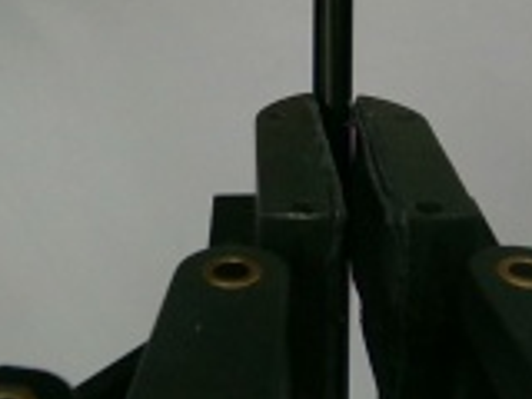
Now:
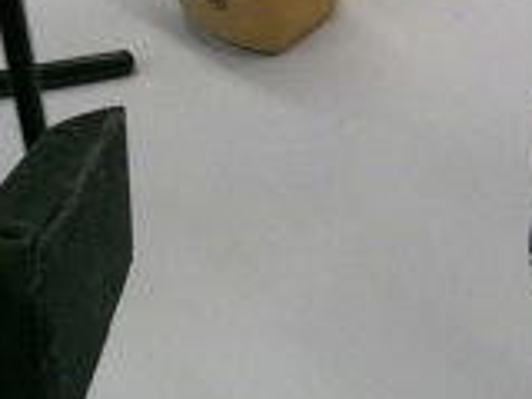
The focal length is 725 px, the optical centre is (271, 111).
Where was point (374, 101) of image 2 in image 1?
out of view
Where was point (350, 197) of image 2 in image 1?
[405, 21]
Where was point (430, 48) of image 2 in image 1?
out of view
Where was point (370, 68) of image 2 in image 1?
out of view
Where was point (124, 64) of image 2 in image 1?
out of view
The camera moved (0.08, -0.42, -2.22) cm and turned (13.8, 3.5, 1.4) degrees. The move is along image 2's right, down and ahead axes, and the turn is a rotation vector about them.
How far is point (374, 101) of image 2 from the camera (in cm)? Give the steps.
Same point in image 1: out of view, so can't triangulate
Depth by eye ≈ 31.7 cm
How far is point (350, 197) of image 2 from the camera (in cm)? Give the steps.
Same point in image 1: (405, 21)
Lens distortion: small
Without the rotation = (405, 21) rotated by (-13.8, -3.5, -1.4) degrees = (359, 194)
Disparity in x = 359 - 350 = 9 px, too small to triangulate
Depth by eye ≈ 27.8 cm
